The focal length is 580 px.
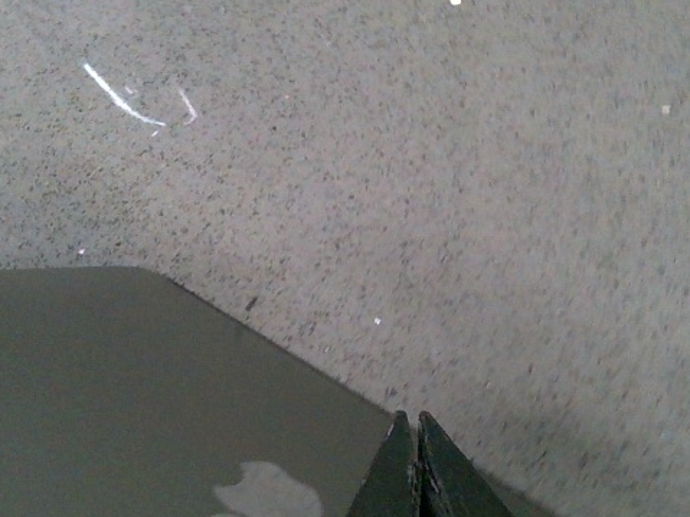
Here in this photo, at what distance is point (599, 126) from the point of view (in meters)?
0.308

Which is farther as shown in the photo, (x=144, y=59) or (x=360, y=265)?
(x=144, y=59)

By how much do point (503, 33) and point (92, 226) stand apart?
26.3 cm

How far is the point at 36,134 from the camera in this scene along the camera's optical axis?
36.3 cm

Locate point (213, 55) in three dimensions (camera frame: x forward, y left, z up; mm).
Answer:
(370, 82, 127)

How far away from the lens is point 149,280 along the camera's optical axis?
0.298 metres

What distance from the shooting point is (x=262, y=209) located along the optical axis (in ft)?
1.035

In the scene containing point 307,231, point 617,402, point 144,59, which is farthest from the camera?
point 144,59

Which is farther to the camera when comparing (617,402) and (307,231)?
(307,231)

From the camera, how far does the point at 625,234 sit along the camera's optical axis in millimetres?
280

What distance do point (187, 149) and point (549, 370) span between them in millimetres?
233

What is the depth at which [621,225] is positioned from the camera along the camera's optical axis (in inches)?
11.12

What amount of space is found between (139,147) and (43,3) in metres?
0.159

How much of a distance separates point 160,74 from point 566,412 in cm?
30.7

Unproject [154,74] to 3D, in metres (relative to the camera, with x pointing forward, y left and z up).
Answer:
(0.370, 0.120, 0.116)

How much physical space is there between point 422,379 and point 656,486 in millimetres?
107

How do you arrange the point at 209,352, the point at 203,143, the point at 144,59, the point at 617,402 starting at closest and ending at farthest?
the point at 617,402
the point at 209,352
the point at 203,143
the point at 144,59

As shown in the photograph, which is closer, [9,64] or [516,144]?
[516,144]

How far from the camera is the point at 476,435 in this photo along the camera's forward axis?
250 millimetres

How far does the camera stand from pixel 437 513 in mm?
76

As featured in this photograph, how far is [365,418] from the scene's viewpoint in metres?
0.252

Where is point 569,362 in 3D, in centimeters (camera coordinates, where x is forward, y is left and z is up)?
(25.7, -10.2, -4.7)

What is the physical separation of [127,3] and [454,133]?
0.812 ft
